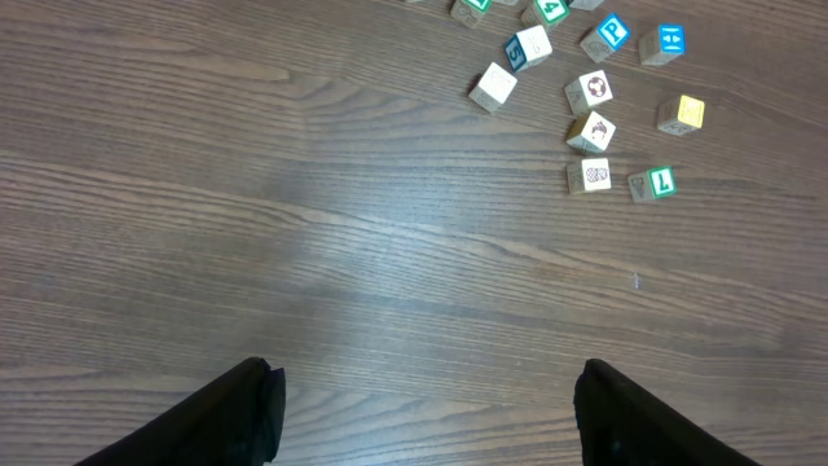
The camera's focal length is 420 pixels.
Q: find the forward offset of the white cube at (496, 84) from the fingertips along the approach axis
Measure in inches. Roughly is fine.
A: 14 in
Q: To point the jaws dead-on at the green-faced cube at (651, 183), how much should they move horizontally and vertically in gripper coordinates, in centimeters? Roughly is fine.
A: Right: 24 cm, down: 7 cm
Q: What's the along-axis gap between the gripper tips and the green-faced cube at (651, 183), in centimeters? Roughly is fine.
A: 34 cm
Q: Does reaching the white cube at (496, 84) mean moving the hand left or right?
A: Right
